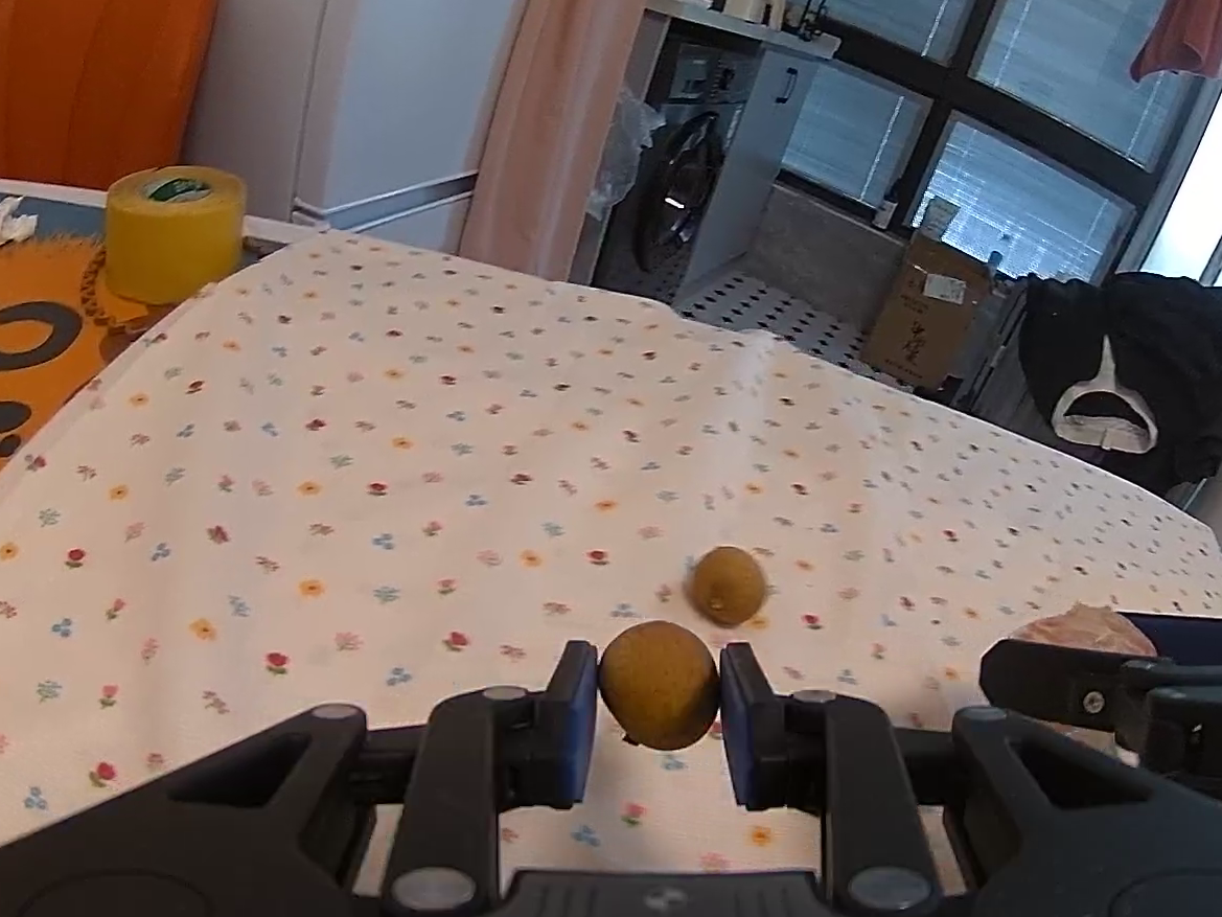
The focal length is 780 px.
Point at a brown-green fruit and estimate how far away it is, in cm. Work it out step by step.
Pixel: (655, 667)
Endpoints: (613, 716), (710, 653)
Size in pixels = sqrt((710 - 613)^2 + (716 - 653)^2) = 116 px
Real size ≈ 2.1 cm
Depth = focal length * real size / size in pixels = 780 * 2.1 / 116 = 14.1 cm
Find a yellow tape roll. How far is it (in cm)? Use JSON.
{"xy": [174, 224], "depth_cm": 31.0}
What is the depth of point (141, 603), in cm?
19.0
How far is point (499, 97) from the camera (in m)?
1.009
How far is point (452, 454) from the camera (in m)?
0.304
